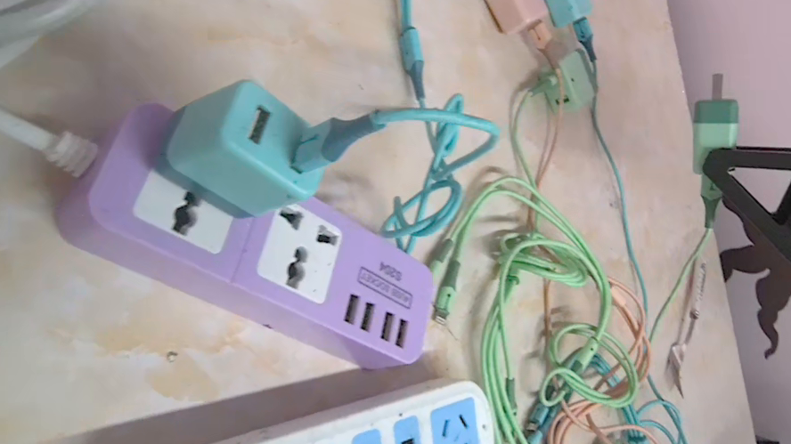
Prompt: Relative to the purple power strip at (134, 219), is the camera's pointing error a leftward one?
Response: no

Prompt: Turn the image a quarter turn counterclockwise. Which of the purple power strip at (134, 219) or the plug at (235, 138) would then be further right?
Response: the purple power strip

